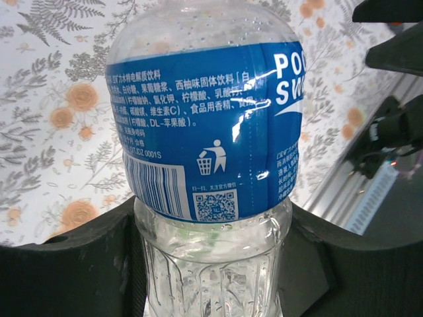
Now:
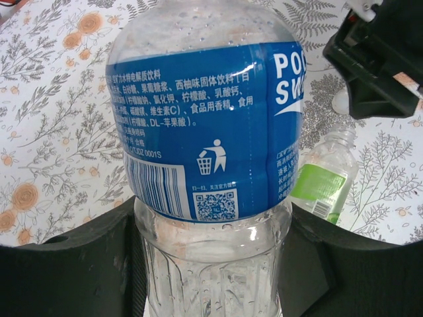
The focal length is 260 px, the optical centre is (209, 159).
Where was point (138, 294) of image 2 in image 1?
on the gripper
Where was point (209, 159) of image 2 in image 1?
moved
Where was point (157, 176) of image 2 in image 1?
moved
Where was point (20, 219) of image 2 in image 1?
out of view
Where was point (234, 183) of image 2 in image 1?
moved
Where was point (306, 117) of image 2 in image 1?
hidden
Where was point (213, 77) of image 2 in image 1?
moved
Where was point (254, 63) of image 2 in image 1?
moved
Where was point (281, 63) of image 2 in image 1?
moved
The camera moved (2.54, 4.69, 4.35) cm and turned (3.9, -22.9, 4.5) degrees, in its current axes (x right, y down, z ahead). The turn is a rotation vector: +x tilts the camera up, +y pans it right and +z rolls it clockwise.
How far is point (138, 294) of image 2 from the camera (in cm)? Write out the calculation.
In image 1: it moves with the camera, so can't triangulate
Estimated depth: about 10.7 cm
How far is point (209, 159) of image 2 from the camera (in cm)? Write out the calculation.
In image 1: it moved, so can't triangulate
Estimated depth: about 6.5 cm
